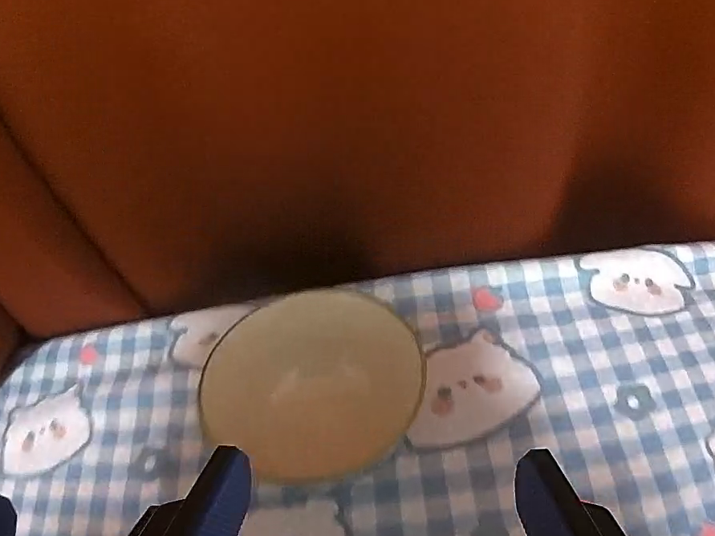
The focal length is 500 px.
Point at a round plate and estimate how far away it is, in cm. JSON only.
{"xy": [314, 383], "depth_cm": 30.3}
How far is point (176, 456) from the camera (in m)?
0.315
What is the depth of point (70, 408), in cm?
34.7
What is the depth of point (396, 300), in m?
0.380
